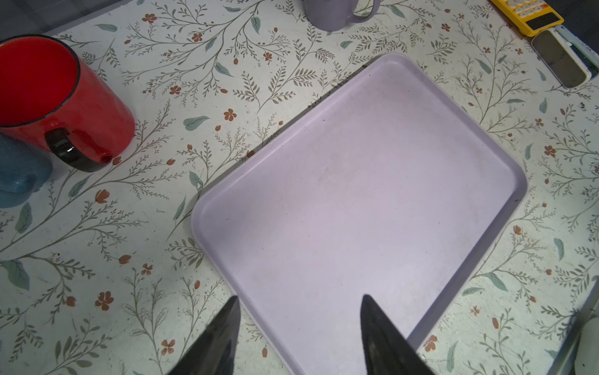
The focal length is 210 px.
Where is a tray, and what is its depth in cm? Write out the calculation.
Location: (373, 203)
Edges: (251, 317), (485, 132)
Span in the image = sqrt((485 - 251)^2 + (317 - 132)^2) = 298 px
Actual span: about 38.6 cm
Distance from the camera = focal length * actual span / span in the image = 210 * 38.6 / 298 = 27.2 cm
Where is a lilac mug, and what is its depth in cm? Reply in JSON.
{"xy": [329, 14], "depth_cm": 31.9}
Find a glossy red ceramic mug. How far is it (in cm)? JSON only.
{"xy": [63, 111], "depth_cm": 18.1}
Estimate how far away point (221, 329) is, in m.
0.073
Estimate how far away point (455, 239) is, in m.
0.266
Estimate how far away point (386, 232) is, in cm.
25.9
